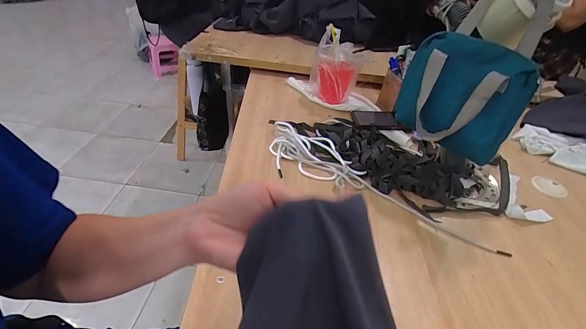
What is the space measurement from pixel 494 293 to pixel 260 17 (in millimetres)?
1121

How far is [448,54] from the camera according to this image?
511 millimetres

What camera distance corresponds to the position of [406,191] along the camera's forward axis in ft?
2.06

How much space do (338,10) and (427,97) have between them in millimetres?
724

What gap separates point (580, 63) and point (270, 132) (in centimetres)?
144.2

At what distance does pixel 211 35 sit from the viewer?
119.7cm

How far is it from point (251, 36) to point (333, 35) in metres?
0.44

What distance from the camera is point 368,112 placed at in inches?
33.83

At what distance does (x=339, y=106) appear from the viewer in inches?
34.66

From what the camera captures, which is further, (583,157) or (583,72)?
(583,72)

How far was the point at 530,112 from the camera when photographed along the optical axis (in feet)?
2.97

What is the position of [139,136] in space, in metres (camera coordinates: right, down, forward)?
(-0.982, -0.180, 1.987)

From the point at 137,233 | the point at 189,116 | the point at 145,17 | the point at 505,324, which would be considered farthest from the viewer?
the point at 189,116

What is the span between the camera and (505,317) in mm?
448

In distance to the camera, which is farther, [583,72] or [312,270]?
[583,72]

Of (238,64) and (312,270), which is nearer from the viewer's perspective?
(312,270)

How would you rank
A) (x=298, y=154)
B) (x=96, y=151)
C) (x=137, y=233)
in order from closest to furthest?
(x=137, y=233)
(x=298, y=154)
(x=96, y=151)

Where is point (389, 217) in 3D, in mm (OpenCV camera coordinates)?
(178, 98, 576)

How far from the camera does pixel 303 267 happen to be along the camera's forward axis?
0.680 feet

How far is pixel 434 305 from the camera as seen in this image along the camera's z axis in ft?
1.47

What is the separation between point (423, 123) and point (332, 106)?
356 millimetres

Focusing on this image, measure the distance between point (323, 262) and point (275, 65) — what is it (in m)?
0.89

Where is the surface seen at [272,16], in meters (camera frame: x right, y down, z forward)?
(-0.076, -0.551, 1.169)
